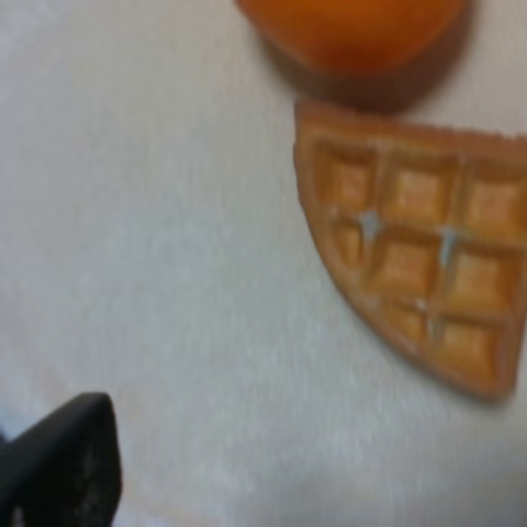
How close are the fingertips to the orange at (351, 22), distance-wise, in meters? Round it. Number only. 0.10
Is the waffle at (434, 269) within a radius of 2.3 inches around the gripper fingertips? no
